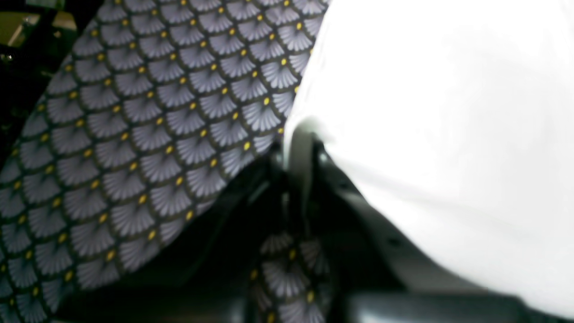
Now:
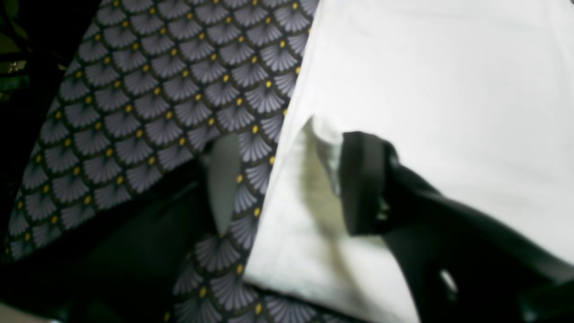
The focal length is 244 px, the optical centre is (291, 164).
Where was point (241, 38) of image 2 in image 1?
out of view
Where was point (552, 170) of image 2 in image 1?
[543, 75]
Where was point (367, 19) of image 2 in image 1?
out of view
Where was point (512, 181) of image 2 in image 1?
[512, 81]
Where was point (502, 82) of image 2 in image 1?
[507, 11]
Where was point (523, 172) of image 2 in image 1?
[520, 75]
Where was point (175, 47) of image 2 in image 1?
out of view
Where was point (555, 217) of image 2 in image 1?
[544, 108]
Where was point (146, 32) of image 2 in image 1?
out of view
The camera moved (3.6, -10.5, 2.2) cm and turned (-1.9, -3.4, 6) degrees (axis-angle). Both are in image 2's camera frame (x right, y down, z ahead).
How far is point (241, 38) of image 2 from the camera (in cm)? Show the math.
In image 1: out of view, so can't triangulate
Depth ≈ 21.6 cm
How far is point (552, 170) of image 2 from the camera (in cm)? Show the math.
In image 1: (543, 75)
Lens distortion: too large to triangulate
Depth ≈ 15.8 cm
